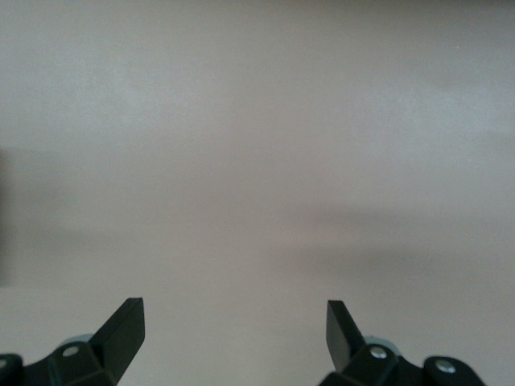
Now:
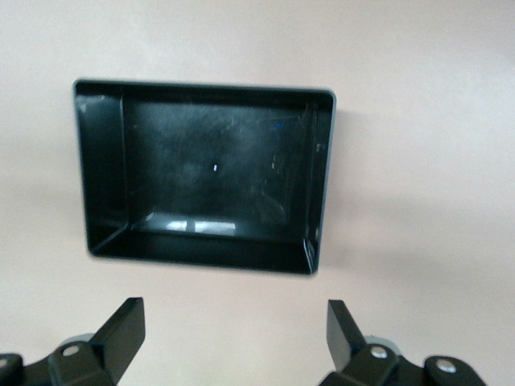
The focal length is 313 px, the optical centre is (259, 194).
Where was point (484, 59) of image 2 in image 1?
[418, 88]
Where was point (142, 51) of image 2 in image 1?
[127, 99]
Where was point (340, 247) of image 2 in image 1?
[320, 257]
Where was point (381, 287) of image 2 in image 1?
[360, 289]
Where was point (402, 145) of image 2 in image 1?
[363, 162]
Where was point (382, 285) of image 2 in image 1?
[360, 287]
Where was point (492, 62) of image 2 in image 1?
[425, 90]
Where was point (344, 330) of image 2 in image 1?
on the gripper
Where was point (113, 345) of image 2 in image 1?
on the gripper
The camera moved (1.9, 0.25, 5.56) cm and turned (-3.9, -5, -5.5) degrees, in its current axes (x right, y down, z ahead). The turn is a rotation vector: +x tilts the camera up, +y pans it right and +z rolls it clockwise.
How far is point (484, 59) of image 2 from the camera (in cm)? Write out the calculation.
Same point in image 1: (418, 88)
Lens distortion: small
Corrected for the turn = (418, 88) rotated by (3.9, 5, 5.5) degrees = (470, 76)
Parallax in y = 76 - 59 = 17 px
Pixels from centre = 76 - 194 = -118 px
Depth = (focal length × move down - pixels from centre × move ahead) / parallax = (313 × 0.25 - (-118) × 5.56) / 17 = (78.25 - (-656.08)) / 17 = 734.33 / 17 = 43.2 cm
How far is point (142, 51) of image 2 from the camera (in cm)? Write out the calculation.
Same point in image 1: (127, 99)
Lens distortion: small
Corrected for the turn = (127, 99) rotated by (3.9, 5, 5.5) degrees = (166, 68)
Parallax in x = 166 - 142 = 24 px
Pixels from centre = 166 - 259 = -93 px
Depth = (focal length × move right - pixels from centre × move ahead) / parallax = (313 × 1.9 - (-93) × 5.56) / 24 = (594.7 - (-517.08)) / 24 = 1111.78 / 24 = 46.3 cm
